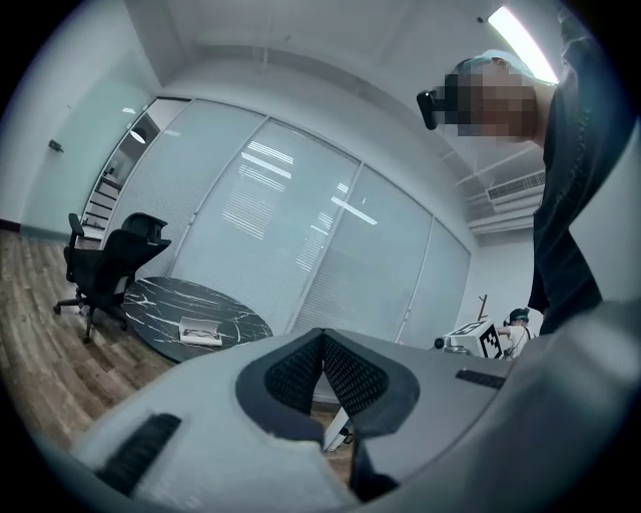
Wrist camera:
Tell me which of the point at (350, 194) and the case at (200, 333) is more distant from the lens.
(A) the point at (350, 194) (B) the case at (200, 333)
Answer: (A) the point at (350, 194)
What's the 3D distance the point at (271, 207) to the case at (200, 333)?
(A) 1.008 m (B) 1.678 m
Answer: (A) 1.008 m
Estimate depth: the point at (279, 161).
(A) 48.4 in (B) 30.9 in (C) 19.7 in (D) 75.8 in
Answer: (A) 48.4 in
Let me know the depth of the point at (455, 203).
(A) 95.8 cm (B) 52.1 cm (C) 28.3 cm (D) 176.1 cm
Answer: (D) 176.1 cm
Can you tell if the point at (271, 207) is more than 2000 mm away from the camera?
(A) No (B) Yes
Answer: (A) No
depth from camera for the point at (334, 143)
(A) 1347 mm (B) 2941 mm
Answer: (A) 1347 mm
